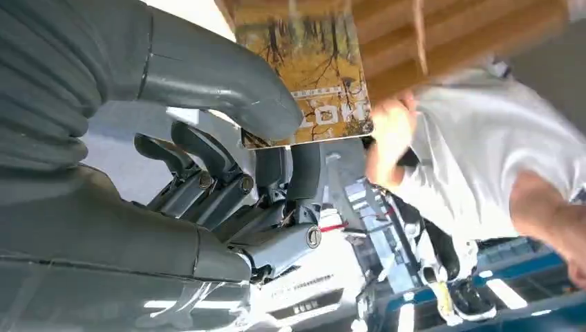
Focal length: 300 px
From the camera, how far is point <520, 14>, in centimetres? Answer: The depth is 19.8 cm.
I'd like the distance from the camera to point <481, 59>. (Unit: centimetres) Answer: Somewhere near 21.0 cm.
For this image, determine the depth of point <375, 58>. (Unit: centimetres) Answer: Approximately 20.5 cm.
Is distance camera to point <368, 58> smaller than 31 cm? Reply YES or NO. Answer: YES.
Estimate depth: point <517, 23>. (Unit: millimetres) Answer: Roughly 200 mm.
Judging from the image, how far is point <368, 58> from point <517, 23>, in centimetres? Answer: Around 10.2 cm, point to point.
